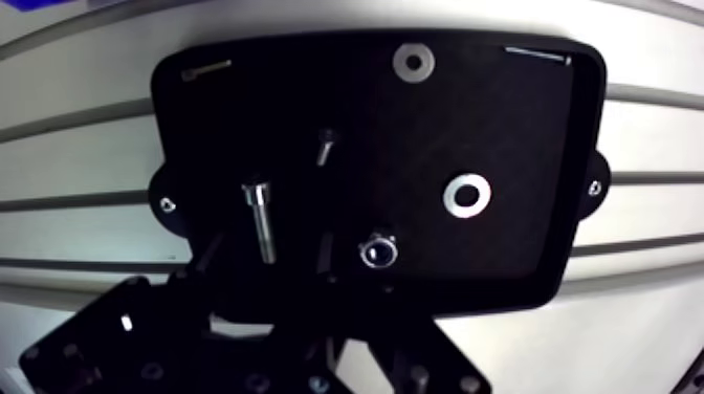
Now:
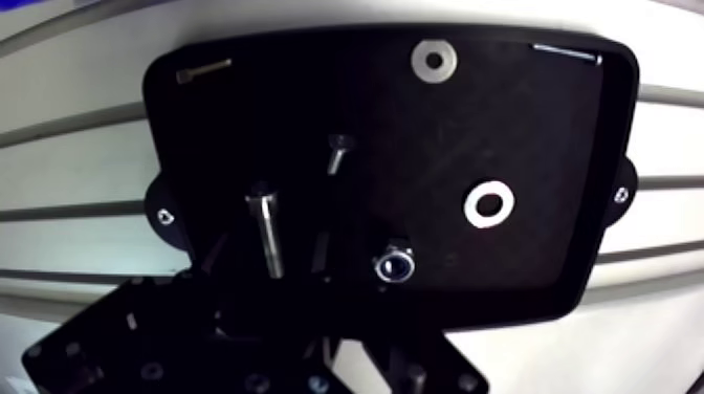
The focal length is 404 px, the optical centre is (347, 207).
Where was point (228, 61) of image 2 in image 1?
[229, 62]
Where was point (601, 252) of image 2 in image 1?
[579, 243]
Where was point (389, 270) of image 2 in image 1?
[373, 257]
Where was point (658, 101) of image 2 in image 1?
[635, 100]
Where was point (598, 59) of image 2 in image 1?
[567, 60]
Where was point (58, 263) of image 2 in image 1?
[62, 251]
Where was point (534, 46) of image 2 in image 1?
[506, 49]
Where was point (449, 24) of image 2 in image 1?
[428, 29]
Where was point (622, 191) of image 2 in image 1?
[595, 184]
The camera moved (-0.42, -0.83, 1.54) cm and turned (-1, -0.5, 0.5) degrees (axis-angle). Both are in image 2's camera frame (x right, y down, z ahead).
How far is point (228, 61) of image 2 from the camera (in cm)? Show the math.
Same point in image 1: (229, 62)
Lens distortion: too large to triangulate
Depth ≈ 14.1 cm
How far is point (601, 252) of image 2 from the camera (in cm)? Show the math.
Same point in image 1: (579, 243)
Lens distortion: too large to triangulate
Depth ≈ 19.8 cm
